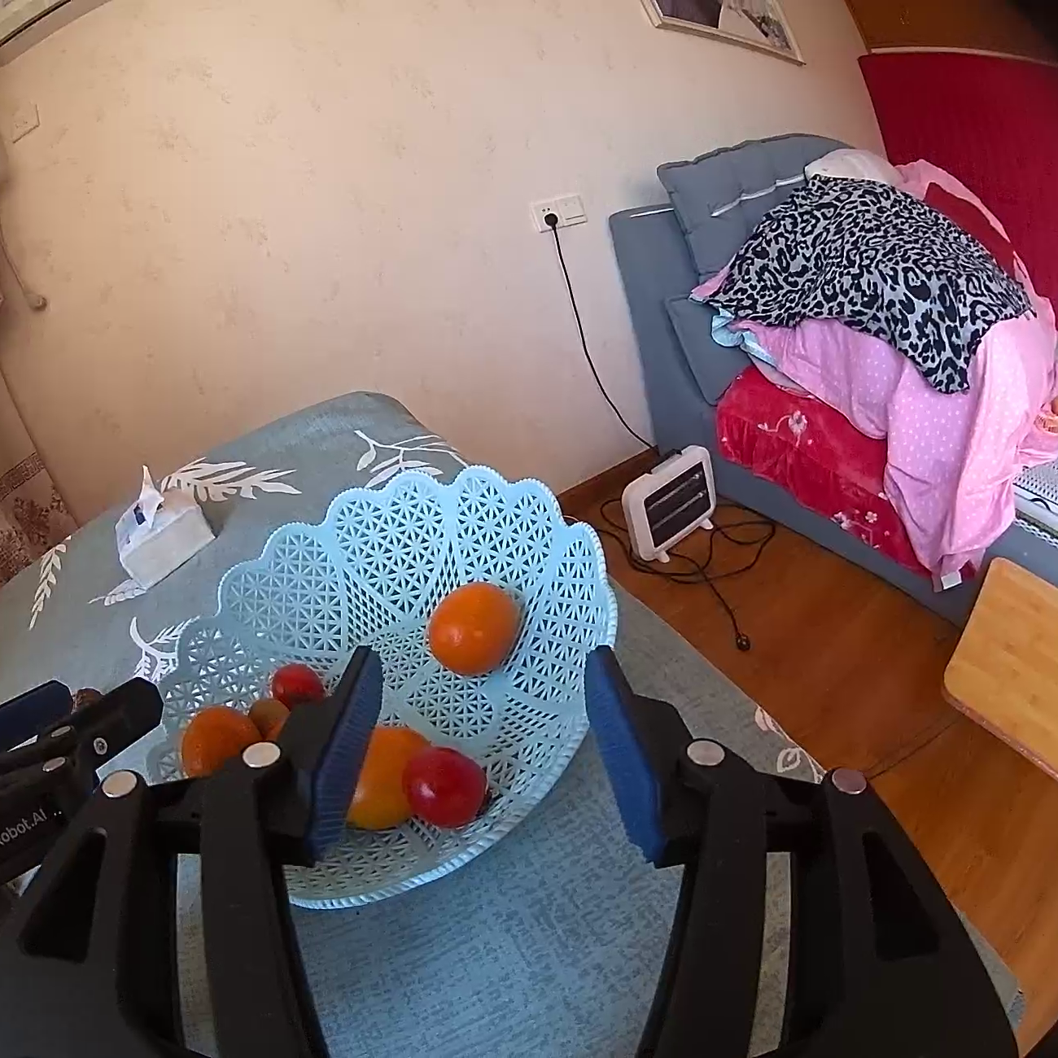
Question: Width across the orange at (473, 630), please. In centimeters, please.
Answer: About 3.6 cm.

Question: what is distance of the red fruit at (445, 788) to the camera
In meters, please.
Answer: About 0.144 m.

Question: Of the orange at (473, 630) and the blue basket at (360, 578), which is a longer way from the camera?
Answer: The blue basket.

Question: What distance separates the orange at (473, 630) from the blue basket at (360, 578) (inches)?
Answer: About 3.8 in.

